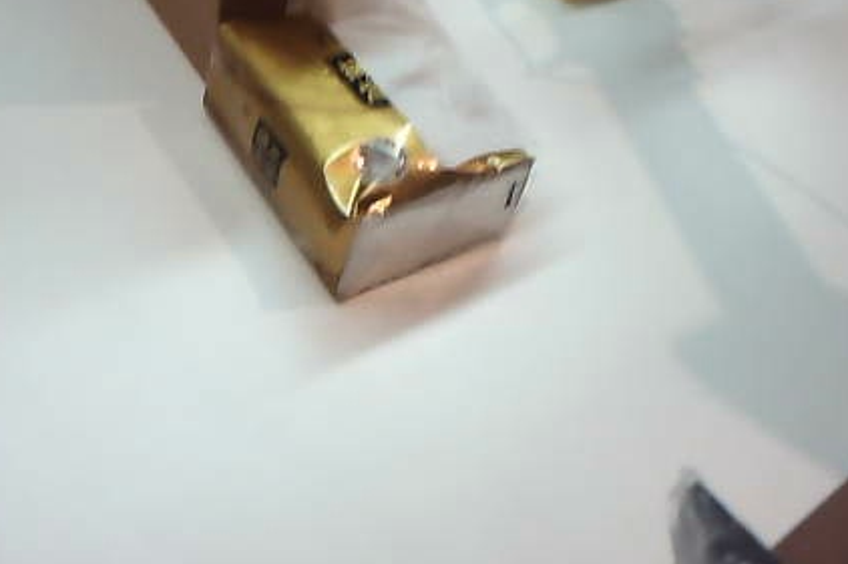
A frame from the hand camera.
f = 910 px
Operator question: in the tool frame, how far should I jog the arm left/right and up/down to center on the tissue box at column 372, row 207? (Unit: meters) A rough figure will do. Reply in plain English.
You'd move 0.01 m left and 0.12 m down.

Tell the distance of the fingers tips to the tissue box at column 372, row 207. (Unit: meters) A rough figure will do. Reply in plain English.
0.28 m away.

